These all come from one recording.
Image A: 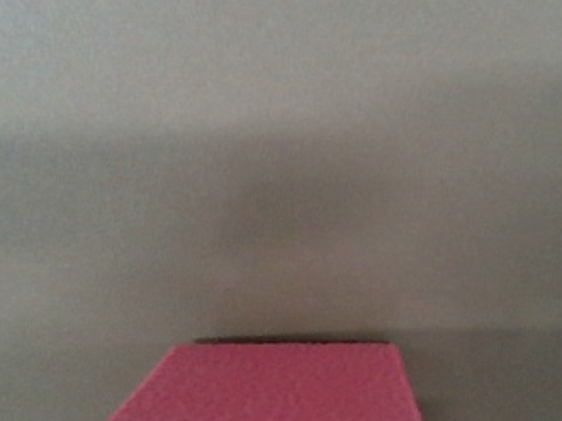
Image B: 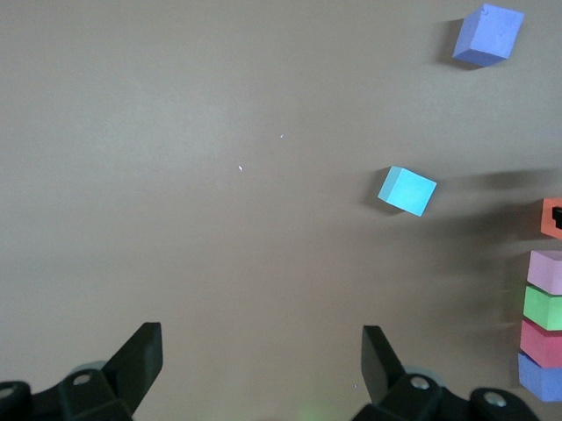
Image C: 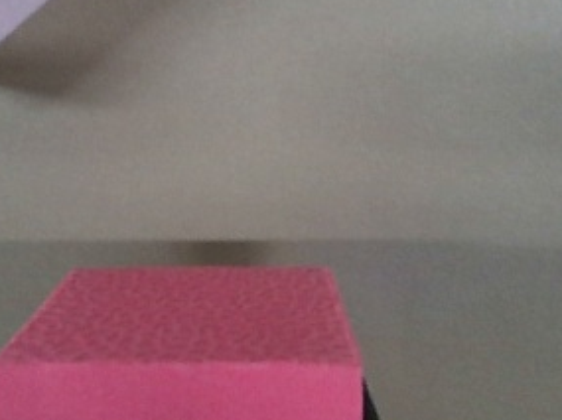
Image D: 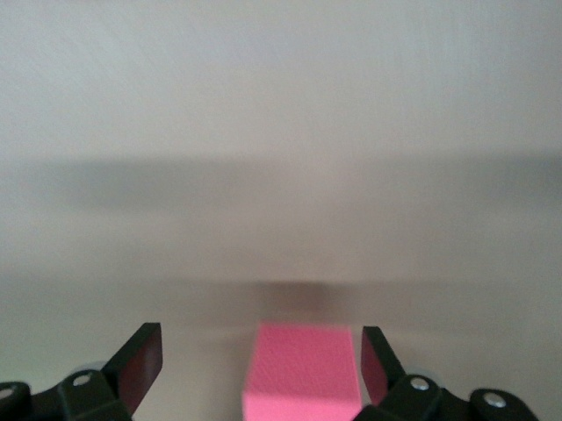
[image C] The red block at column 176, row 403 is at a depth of 118 mm.
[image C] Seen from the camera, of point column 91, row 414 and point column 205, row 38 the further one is point column 205, row 38.
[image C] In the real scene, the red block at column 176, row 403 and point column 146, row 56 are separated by 109 mm, point to point.
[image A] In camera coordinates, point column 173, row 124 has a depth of 158 mm.
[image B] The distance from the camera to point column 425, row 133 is 574 mm.
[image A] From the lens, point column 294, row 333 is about 172 mm away.
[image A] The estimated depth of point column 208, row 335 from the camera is 174 mm.
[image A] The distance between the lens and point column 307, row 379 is 137 mm.
